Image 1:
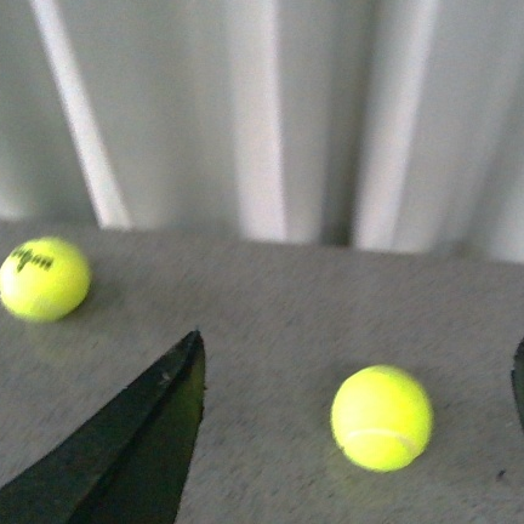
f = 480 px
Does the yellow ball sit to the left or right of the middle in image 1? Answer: right
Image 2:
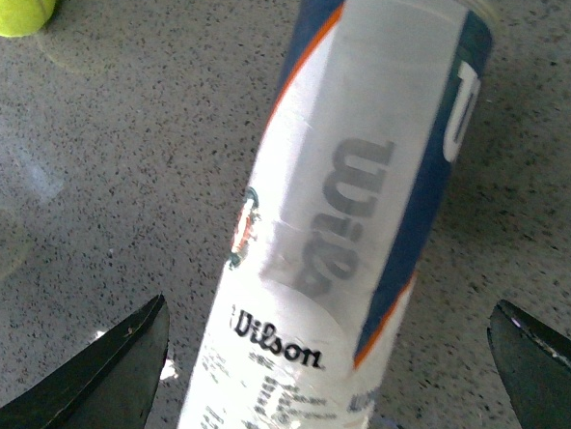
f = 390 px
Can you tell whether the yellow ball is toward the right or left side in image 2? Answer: left
